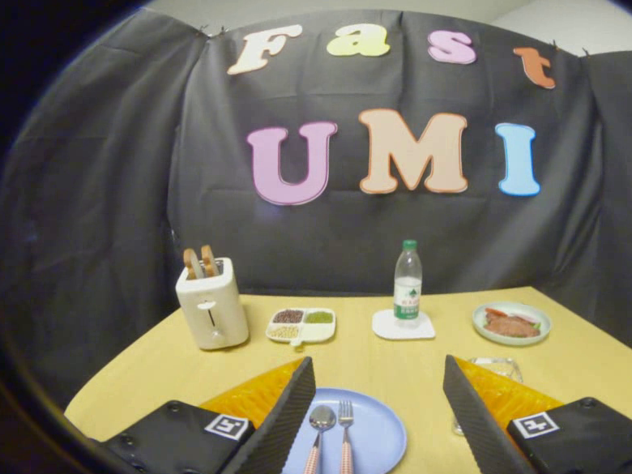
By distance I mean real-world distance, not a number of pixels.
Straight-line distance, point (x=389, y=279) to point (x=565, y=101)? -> 1.128 meters
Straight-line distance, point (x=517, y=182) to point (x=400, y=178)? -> 0.413 meters
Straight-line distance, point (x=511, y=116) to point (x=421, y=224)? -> 0.584 meters
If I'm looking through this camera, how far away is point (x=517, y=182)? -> 0.690 meters
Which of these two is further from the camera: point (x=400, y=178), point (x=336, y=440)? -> point (x=400, y=178)
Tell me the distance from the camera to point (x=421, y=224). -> 0.787 meters
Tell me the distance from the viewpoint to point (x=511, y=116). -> 0.658 meters
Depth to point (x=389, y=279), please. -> 0.836 meters
